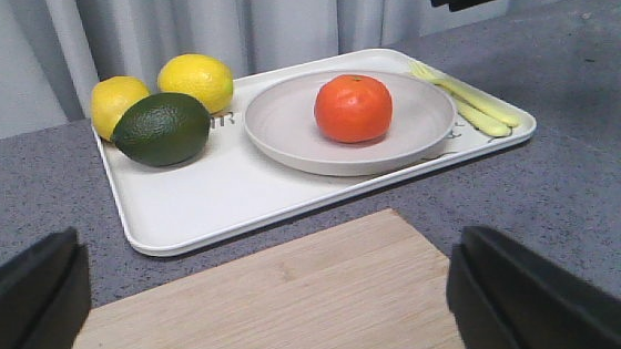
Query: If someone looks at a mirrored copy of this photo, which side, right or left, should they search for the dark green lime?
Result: right
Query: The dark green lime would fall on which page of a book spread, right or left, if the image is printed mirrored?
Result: right
